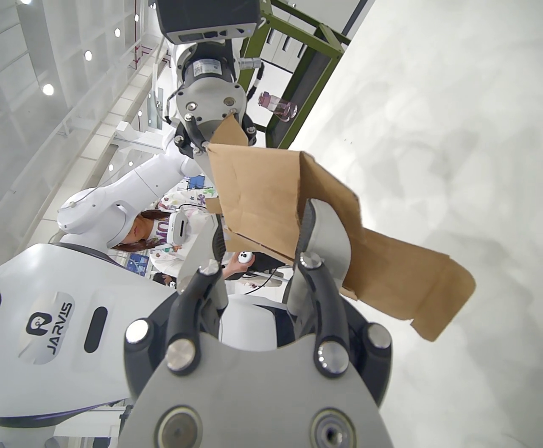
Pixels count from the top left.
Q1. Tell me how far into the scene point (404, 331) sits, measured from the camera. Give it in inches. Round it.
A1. I'd say 10 inches.

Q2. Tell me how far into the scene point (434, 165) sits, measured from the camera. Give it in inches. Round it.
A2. I'd say 9 inches.

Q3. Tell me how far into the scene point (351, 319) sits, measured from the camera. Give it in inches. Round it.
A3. I'd say 3 inches.

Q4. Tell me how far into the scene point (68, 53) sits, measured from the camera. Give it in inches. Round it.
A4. I'd say 146 inches.

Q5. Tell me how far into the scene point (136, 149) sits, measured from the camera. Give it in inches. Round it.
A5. I'd say 204 inches.

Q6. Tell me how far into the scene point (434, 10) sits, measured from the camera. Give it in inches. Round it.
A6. I'd say 9 inches.

